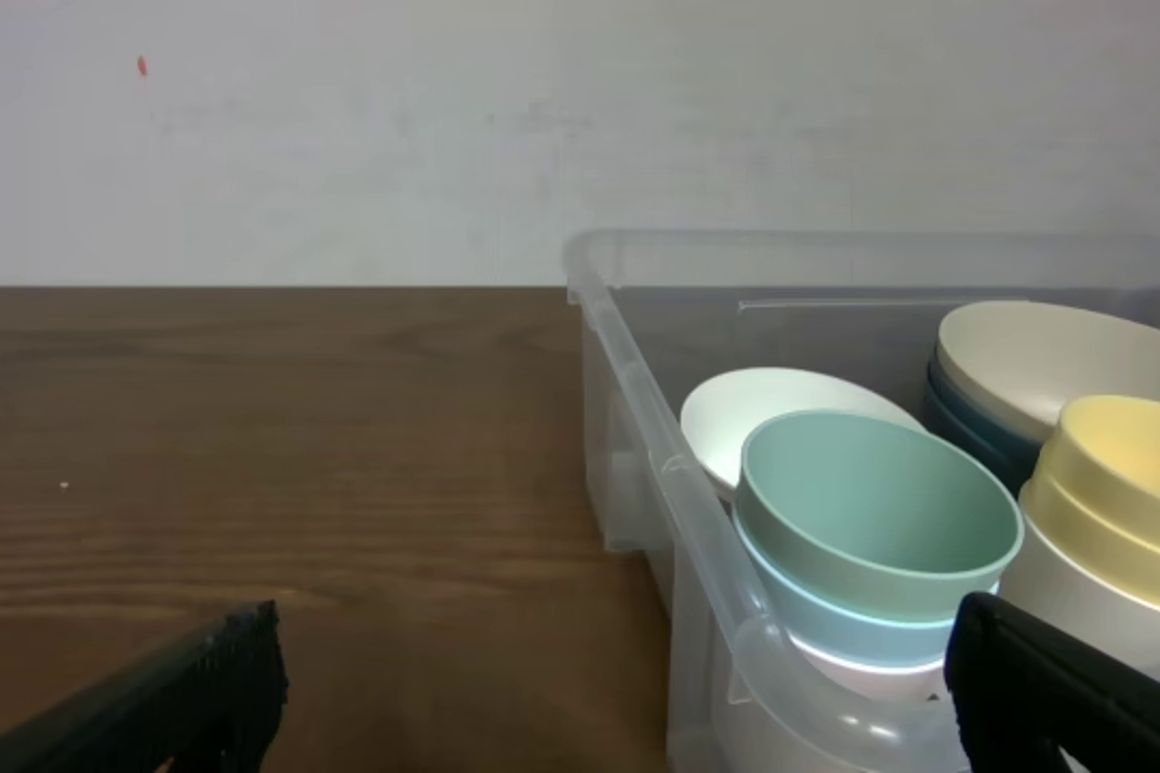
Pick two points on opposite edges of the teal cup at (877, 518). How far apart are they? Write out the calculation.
True size ≈ 7.1 cm
Edge pixels: (741, 481), (1012, 556)
Apparent size = √((1012 - 741)² + (556 - 481)²) = 281 px
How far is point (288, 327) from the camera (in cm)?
52.4
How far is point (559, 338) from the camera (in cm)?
54.0
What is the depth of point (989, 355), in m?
0.382
